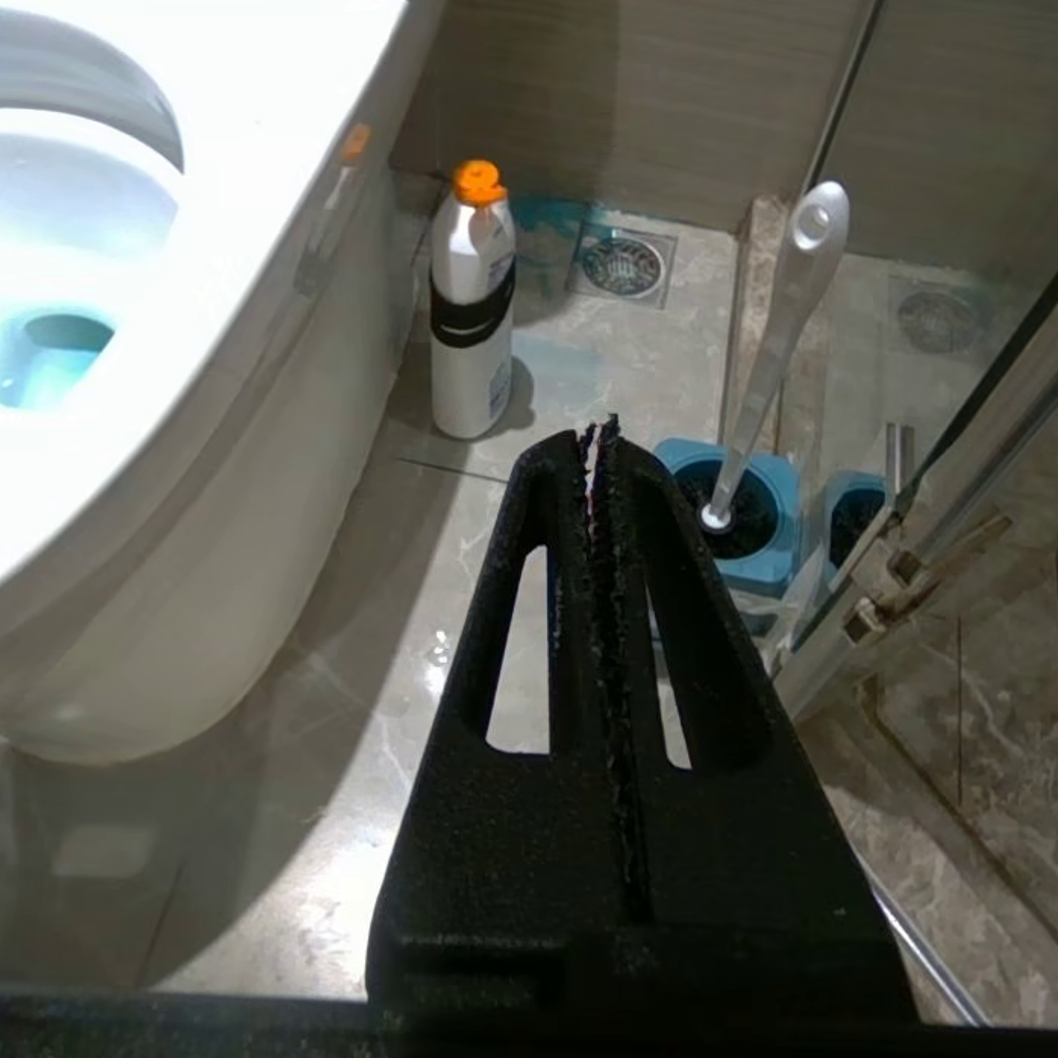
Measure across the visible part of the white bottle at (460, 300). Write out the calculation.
True size ≈ 6.0 cm
Edge pixels: (432, 300), (511, 300)
Size in the image = 511 − 432 = 79 px
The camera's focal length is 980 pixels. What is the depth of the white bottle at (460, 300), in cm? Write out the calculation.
Distance = focal length × true size ÷ size in the image = 980 × 6.0 ÷ 79 = 74.4 cm
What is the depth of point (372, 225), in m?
0.734
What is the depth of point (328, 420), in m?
0.758
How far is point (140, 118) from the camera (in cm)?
55.6
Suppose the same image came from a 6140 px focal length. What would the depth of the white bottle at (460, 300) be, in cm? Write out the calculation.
Distance = focal length × true size ÷ size in the image = 6140 × 6.0 ÷ 79 = 466.3 cm
